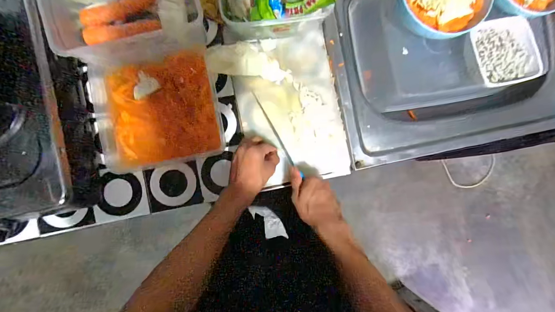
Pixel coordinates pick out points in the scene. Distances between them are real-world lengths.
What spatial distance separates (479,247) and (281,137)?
143.4cm

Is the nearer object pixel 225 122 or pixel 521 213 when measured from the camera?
pixel 225 122

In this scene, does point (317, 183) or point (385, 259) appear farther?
point (385, 259)

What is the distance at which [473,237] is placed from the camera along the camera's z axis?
4.395 ft

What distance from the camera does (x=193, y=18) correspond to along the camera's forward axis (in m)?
0.451

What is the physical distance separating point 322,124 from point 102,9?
45.6 centimetres

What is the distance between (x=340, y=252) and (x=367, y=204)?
3.504 feet

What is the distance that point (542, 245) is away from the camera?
1365 mm

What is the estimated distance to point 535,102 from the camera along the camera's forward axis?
0.558m

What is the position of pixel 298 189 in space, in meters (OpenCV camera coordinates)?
(0.036, 0.058, 0.449)

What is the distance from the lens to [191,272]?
36.0cm

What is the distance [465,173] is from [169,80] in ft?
4.766

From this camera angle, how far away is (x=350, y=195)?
138.6cm

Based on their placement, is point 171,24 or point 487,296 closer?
point 171,24

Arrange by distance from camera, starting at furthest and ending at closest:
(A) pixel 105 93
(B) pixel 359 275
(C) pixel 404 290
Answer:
(C) pixel 404 290, (A) pixel 105 93, (B) pixel 359 275

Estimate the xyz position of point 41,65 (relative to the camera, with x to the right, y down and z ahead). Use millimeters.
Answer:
(-351, -135, 382)

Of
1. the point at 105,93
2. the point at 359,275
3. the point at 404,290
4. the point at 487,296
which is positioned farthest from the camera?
the point at 487,296

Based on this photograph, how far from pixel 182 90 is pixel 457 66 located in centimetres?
51.8

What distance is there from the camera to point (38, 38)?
0.378 metres

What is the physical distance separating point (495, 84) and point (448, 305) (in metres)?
1.404

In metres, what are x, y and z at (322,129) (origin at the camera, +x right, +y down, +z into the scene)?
(0.090, -0.053, 0.512)

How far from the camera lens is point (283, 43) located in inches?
19.90

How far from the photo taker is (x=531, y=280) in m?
1.346
